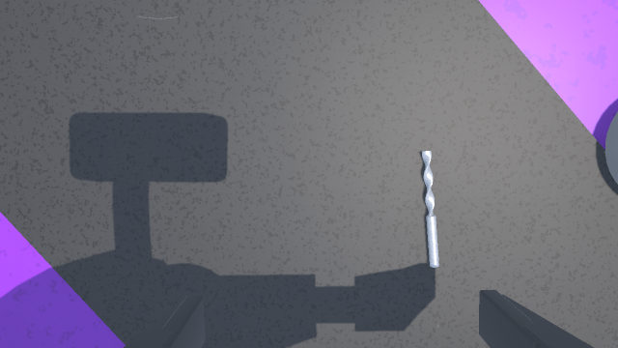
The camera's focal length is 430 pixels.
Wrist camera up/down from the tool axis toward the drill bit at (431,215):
Up
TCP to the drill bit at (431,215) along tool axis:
0.043 meters
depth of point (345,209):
0.214 meters
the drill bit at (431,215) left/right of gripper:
Right
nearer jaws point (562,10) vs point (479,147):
Point (479,147)
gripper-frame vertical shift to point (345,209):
Up by 0.033 meters
